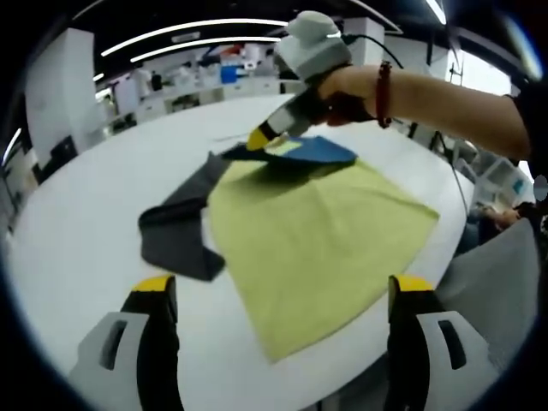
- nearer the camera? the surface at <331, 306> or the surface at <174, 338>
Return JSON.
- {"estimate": "surface at <174, 338>"}
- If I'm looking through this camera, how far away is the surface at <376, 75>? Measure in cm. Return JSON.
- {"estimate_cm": 11.5}
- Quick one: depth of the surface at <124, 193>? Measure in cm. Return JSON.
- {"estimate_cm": 30.1}
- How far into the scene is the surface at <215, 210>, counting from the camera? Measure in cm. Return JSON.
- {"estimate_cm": 27.1}
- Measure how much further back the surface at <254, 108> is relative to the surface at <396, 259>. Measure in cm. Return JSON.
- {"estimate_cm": 55.0}
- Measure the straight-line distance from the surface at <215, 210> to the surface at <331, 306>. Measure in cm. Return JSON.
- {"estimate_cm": 21.2}
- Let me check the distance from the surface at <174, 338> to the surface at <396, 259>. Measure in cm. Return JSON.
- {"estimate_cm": 26.2}
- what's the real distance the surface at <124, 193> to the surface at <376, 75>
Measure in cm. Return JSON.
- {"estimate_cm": 48.6}
